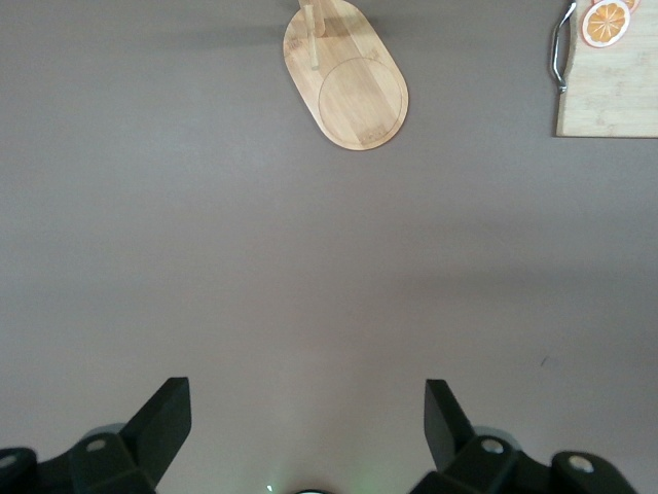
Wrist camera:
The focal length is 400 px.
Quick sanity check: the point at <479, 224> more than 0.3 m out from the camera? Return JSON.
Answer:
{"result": true}
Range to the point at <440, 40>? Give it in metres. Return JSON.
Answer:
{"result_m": 0.560}
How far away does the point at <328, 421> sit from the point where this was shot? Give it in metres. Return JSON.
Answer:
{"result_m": 0.677}
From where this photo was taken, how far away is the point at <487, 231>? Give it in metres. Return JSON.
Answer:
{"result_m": 0.606}
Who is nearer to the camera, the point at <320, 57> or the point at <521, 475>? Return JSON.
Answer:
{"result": "point at <521, 475>"}
